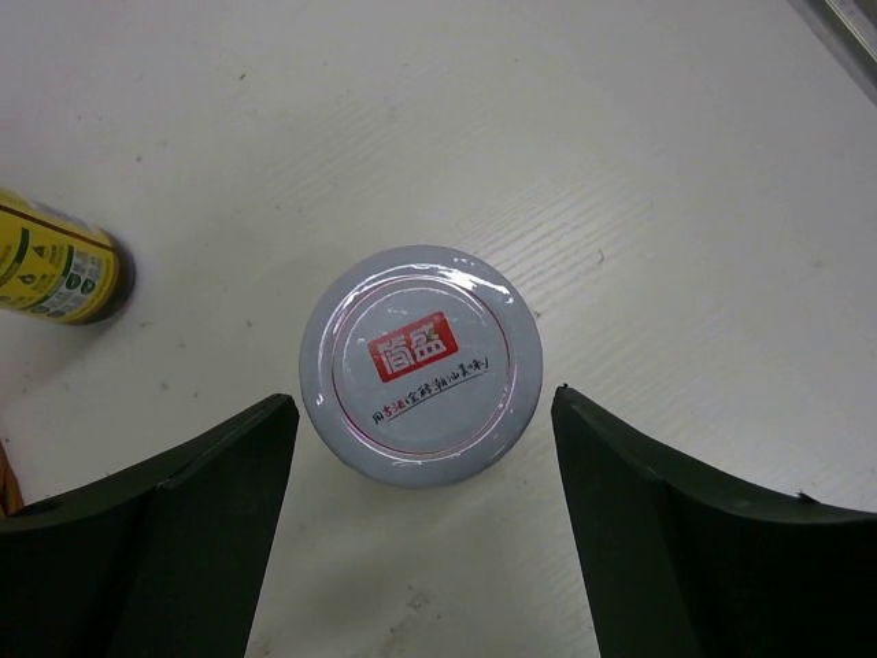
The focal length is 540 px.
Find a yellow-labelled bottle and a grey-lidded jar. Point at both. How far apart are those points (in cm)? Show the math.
Yellow-labelled bottle: at (55, 274), depth: about 19.4 cm
Grey-lidded jar: at (421, 362), depth: about 13.5 cm
Gap in the image plane: about 13.9 cm
Depth gap = 19.4 - 13.5 = 5.9 cm
Total distance = sqrt(gap in the image plane^2 + depth gap^2) = sqrt(13.9^2 + 5.9^2) = 15.1 cm
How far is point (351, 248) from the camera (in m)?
0.238
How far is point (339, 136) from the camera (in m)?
0.245
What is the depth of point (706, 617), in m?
0.065
